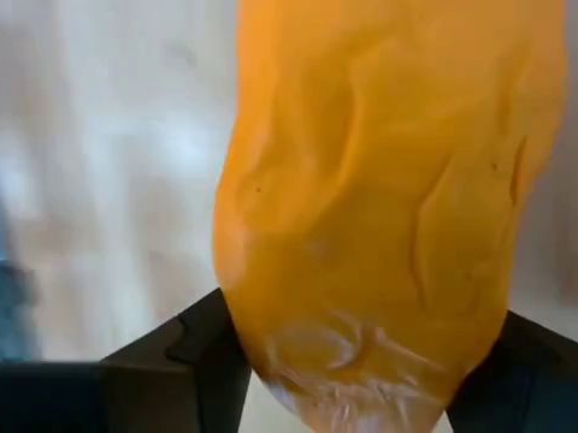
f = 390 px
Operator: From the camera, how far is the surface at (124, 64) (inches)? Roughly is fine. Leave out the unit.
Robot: 7
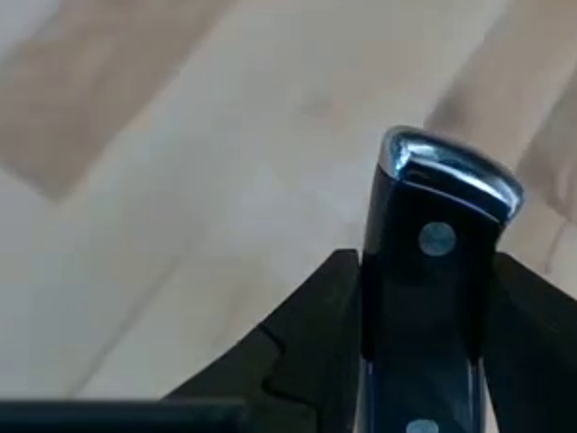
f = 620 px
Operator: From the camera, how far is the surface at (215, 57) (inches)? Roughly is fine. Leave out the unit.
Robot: 9
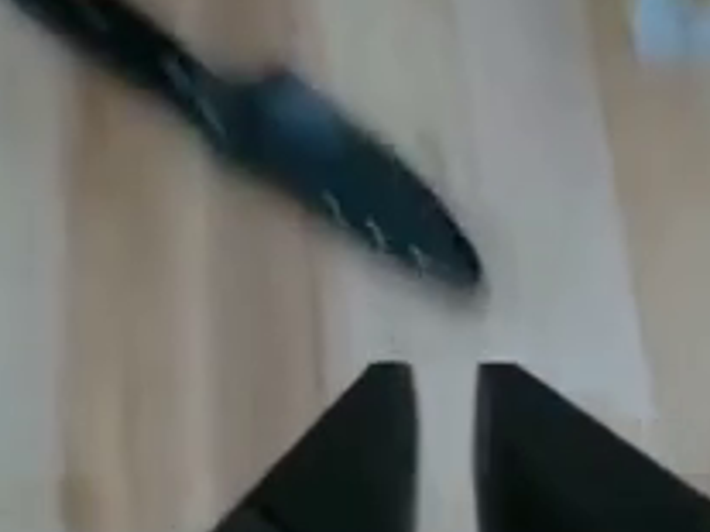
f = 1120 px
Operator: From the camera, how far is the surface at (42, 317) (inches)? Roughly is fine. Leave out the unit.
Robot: 13
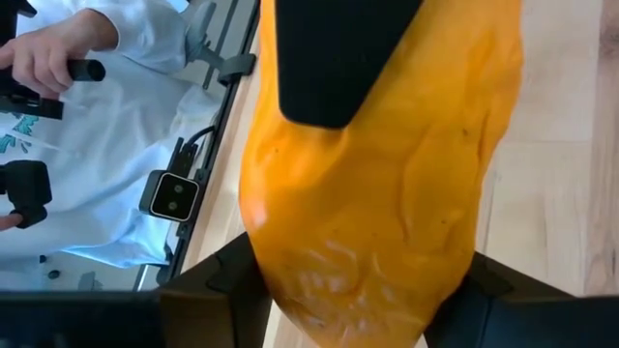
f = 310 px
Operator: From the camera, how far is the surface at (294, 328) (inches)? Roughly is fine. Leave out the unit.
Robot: 9
